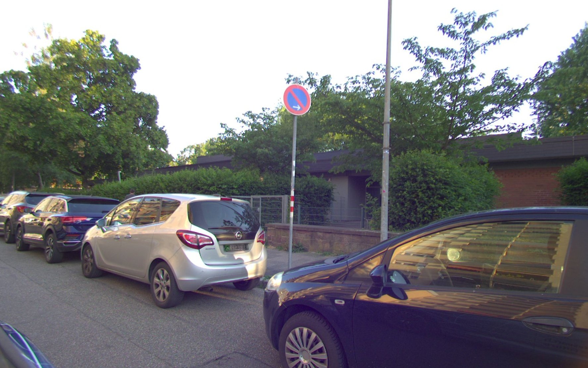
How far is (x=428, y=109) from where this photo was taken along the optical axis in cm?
954

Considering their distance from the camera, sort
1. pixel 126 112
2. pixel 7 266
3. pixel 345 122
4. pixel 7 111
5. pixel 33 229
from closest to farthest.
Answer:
1. pixel 7 266
2. pixel 33 229
3. pixel 345 122
4. pixel 7 111
5. pixel 126 112

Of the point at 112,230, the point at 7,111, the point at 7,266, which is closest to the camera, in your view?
the point at 112,230

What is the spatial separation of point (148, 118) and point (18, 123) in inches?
298

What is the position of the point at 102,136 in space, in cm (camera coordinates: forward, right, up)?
(2002, -1168, 278)

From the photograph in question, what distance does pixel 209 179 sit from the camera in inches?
489

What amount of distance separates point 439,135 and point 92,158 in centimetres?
2038

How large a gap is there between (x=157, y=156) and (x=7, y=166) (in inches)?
645

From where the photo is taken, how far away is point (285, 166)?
17079 millimetres

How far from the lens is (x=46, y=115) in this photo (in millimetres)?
19854

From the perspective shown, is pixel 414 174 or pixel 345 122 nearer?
pixel 414 174

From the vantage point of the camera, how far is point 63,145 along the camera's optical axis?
66.6ft

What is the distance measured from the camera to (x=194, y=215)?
15.1 feet

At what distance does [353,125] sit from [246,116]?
669cm

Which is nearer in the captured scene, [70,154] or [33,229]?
[33,229]

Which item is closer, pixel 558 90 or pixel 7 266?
pixel 7 266

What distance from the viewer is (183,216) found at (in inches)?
179

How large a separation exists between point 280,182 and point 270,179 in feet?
1.52

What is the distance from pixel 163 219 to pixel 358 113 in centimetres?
745

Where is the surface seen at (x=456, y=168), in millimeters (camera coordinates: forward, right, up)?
(7385, 3615, 343)

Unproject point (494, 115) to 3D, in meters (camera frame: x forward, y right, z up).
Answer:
(9.25, 5.59, 1.86)

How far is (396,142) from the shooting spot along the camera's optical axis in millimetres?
11516

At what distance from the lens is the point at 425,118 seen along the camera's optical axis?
9.37m
